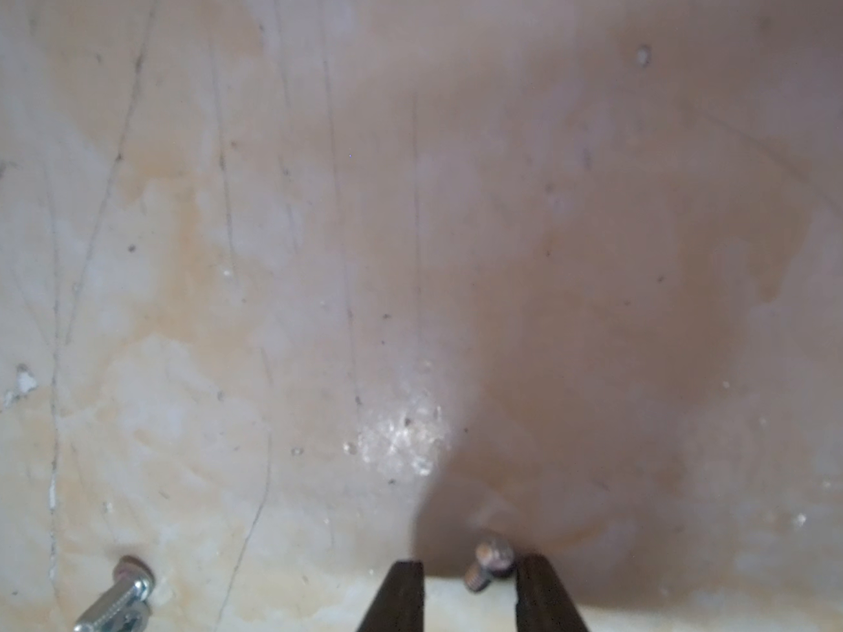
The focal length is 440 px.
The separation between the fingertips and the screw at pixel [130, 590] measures 96 mm.
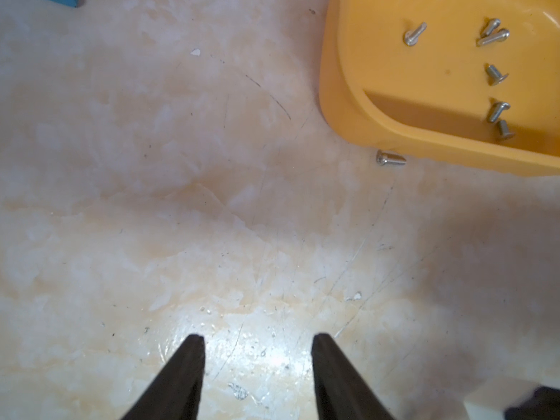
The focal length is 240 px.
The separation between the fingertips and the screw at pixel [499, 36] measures 303 mm.
